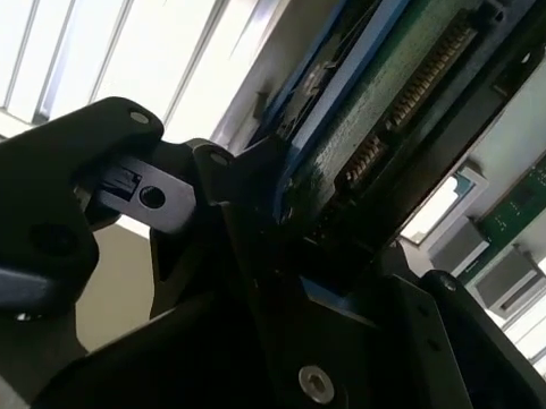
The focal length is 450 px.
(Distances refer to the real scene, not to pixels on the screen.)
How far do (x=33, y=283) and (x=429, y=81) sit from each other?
8.1 cm

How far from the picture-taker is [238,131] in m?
0.24

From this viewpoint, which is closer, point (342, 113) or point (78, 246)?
point (78, 246)

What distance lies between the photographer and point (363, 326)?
8.6cm

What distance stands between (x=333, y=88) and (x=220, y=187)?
48 mm

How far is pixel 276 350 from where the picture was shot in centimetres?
6.5

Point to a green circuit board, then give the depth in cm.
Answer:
[399, 99], 9.6 cm

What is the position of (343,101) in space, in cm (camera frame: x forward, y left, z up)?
(12.0, -1.9, 2.8)

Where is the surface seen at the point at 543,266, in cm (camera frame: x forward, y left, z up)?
(27.7, -17.1, -4.0)

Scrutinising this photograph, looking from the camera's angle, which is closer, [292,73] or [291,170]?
[291,170]

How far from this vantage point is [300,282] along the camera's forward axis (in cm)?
8.1

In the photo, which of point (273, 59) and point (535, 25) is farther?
point (273, 59)

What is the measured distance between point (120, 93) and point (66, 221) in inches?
7.28

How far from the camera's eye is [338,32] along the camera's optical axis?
172 mm

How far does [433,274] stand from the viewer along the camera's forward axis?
0.11 m

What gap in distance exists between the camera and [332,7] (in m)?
0.21

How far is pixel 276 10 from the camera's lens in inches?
8.42
